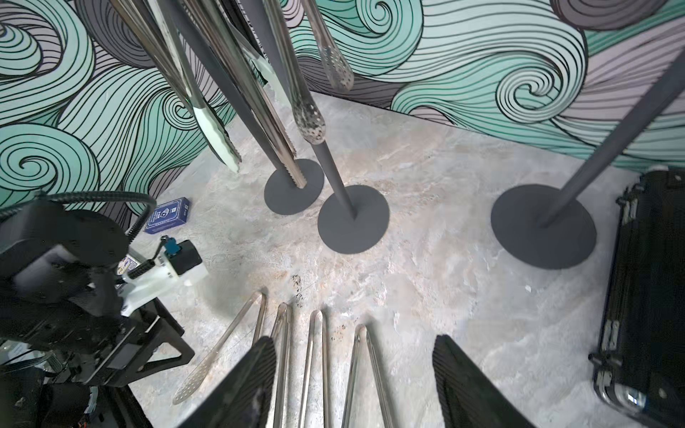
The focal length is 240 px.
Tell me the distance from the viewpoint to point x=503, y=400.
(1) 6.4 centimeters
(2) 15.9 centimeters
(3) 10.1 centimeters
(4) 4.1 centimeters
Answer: 1
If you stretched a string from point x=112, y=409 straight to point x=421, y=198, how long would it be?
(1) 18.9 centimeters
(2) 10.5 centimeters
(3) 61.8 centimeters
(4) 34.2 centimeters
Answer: 3
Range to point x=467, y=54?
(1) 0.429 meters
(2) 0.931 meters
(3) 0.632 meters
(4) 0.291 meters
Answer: 1
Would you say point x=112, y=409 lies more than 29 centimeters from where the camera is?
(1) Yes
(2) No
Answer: 1
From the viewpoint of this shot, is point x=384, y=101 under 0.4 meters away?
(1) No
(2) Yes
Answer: 1
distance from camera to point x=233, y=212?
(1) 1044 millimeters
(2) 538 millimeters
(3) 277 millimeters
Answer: 2
